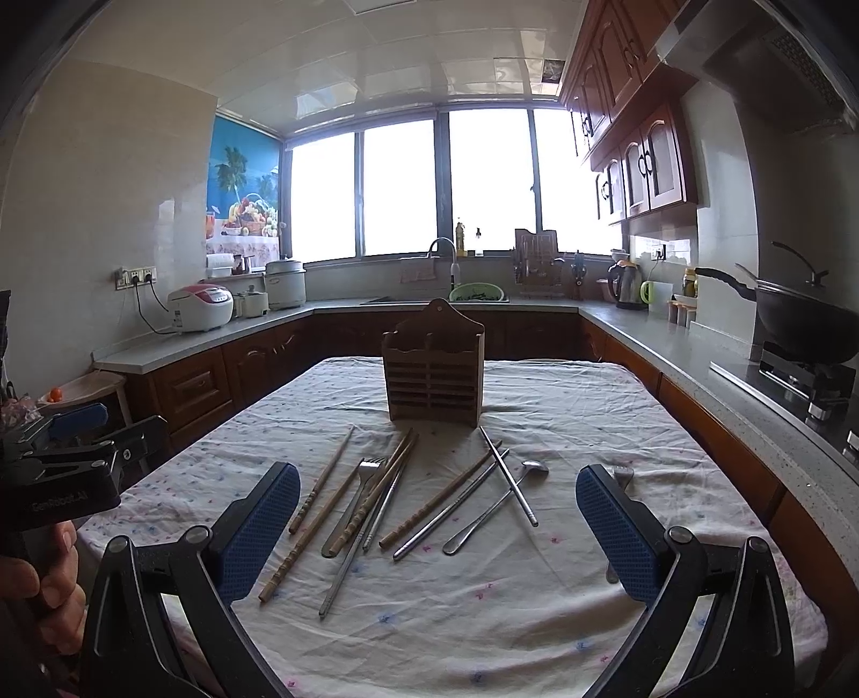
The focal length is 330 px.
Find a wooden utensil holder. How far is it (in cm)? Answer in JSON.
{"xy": [434, 352], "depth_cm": 47.5}
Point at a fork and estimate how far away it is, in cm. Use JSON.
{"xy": [368, 469], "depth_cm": 37.4}
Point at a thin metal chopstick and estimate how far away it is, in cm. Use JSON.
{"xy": [499, 459], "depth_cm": 38.8}
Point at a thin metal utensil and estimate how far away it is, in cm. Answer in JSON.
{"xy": [532, 466], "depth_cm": 36.9}
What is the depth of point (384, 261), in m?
2.189
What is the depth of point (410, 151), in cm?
210.7
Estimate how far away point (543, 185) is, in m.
1.997
